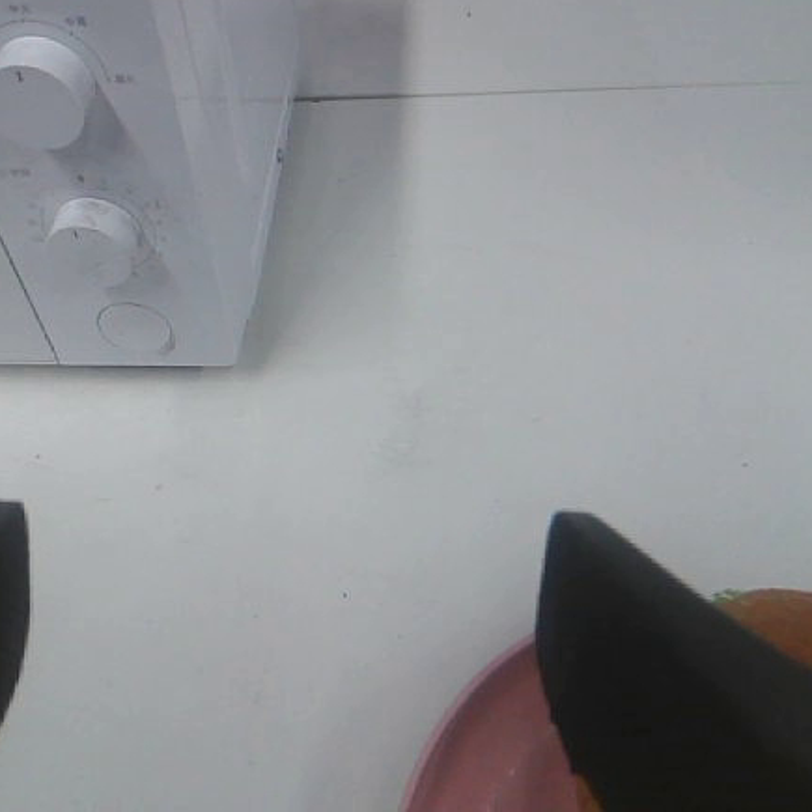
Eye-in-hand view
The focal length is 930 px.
The separation between the fingertips and the round pink plate at (480, 758) measures 25.4 centimetres.
